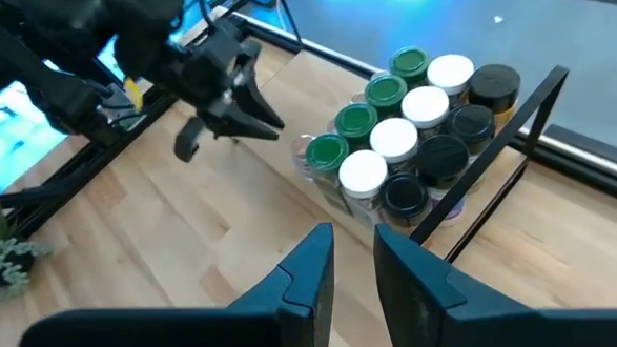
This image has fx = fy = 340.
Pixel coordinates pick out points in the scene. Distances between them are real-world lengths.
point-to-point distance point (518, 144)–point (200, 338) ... 0.449 m
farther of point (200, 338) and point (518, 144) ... point (518, 144)
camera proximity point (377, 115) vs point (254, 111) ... point (377, 115)
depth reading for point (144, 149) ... 0.686 m
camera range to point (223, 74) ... 0.391 m
